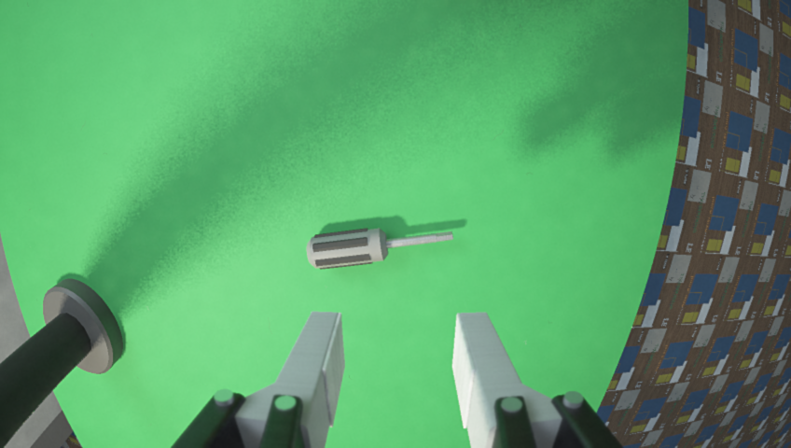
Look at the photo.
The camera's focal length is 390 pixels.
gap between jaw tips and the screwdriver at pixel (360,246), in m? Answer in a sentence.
Right now, the screwdriver at pixel (360,246) is 0.101 m from the gripper tips.
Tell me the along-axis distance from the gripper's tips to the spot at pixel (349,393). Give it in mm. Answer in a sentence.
The approach-axis offset between the TCP and the spot at pixel (349,393) is 121 mm.
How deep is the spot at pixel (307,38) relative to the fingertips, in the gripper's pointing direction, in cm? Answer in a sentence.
Projected onto the approach axis, the distance from the fingertips to the spot at pixel (307,38) comes to 11.5 cm.
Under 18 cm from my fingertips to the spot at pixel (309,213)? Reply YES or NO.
YES
